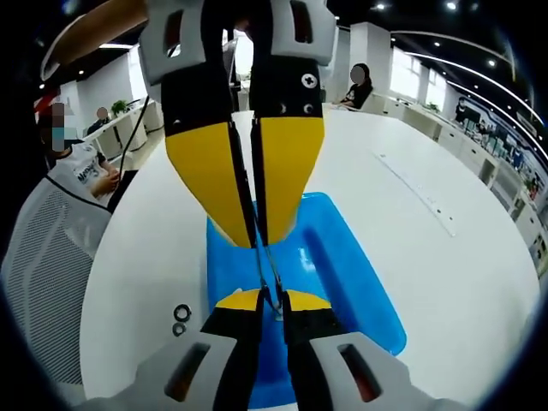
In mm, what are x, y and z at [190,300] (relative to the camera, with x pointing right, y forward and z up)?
(-85, 149, -91)

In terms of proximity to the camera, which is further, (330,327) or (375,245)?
(375,245)

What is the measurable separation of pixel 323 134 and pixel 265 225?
0.128ft

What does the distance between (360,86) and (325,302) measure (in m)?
2.350

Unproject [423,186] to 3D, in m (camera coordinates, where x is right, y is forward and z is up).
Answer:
(0.320, 0.294, 0.050)

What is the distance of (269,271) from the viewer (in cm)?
17.4

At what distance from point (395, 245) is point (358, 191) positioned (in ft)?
0.371

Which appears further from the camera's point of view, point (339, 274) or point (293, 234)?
point (293, 234)

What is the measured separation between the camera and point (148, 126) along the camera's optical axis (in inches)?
115.68

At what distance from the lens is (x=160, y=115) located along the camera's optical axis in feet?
9.930

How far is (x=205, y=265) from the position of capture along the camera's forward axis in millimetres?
181

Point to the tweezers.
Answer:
[270, 277]

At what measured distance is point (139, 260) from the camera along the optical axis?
17.6cm

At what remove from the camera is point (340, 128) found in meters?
0.522

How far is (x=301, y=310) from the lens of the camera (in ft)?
0.262

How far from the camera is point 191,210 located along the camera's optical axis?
0.801 feet

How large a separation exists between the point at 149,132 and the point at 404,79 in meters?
6.396

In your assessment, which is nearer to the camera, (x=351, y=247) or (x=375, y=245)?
(x=351, y=247)
